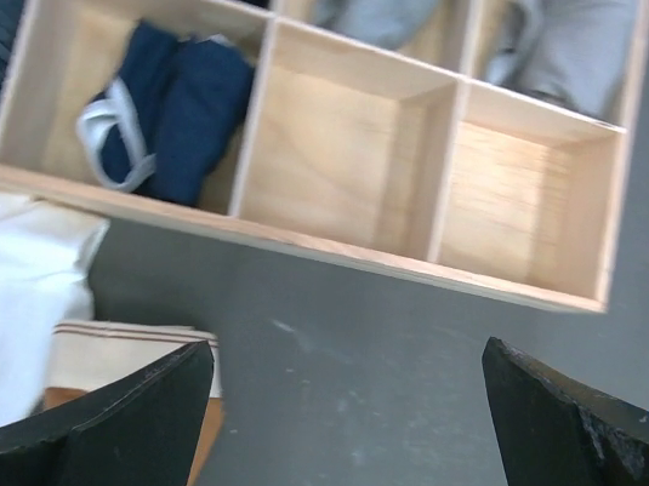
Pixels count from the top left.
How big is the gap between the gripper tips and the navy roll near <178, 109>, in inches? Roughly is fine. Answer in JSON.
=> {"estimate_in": 6}
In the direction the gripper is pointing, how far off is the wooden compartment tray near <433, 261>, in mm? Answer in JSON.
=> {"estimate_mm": 99}
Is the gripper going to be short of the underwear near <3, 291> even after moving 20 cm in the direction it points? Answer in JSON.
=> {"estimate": false}
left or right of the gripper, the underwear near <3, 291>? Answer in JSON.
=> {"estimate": "left"}
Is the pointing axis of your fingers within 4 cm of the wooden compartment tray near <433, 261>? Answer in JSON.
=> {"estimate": false}
